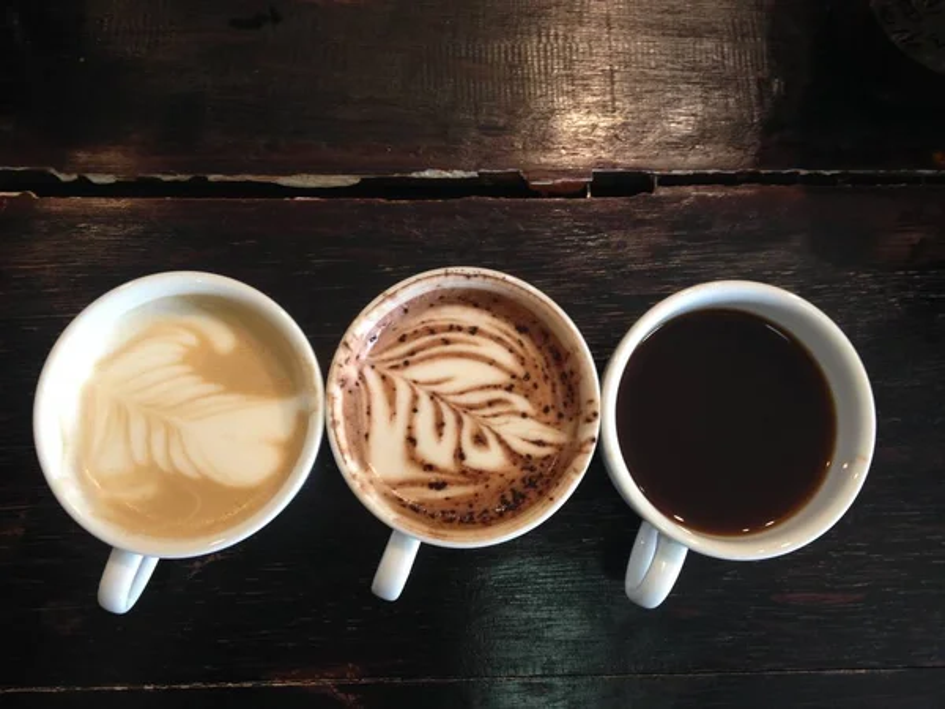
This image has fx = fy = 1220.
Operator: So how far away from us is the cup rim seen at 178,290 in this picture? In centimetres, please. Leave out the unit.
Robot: 40.2
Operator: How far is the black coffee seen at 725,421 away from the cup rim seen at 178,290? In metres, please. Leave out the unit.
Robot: 0.188
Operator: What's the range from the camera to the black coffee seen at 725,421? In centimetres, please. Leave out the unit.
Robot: 41.5
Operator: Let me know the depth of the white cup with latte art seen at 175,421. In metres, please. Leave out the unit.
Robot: 0.406
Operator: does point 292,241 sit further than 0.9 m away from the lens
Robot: No.
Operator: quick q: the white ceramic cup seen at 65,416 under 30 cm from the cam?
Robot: No.
